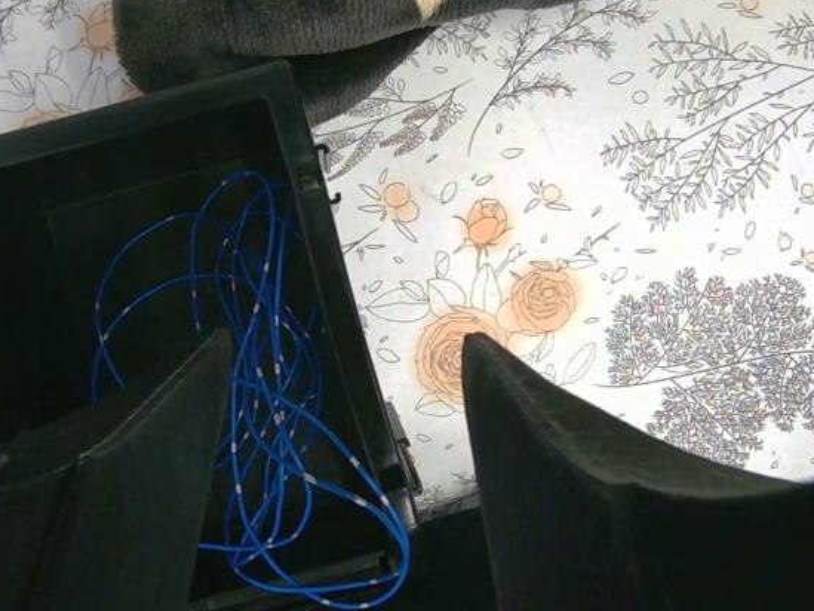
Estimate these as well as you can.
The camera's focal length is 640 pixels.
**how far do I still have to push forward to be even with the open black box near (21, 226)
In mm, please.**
Still 76 mm.

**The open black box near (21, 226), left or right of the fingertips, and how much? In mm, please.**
Roughly 119 mm left.

